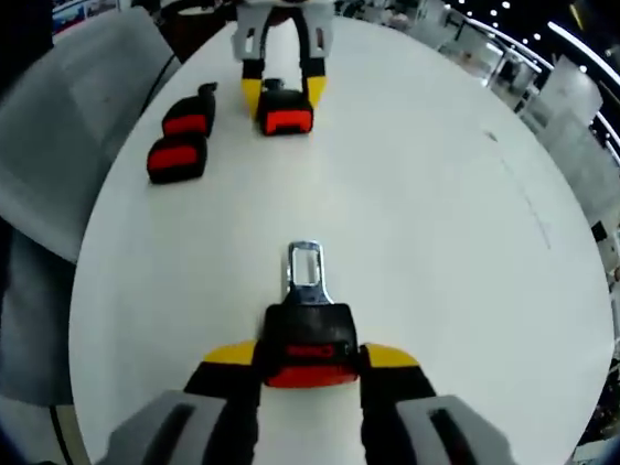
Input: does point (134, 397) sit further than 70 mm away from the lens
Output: Yes.
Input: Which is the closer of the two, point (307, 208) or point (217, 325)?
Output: point (217, 325)
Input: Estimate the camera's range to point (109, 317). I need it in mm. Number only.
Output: 113
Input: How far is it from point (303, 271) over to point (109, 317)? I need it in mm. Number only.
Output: 149
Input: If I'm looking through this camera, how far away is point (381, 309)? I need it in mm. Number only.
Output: 146
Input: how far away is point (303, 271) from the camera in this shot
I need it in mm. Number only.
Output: 153
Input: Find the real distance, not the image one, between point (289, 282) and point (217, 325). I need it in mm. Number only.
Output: 53
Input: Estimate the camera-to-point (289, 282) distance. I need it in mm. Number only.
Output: 143
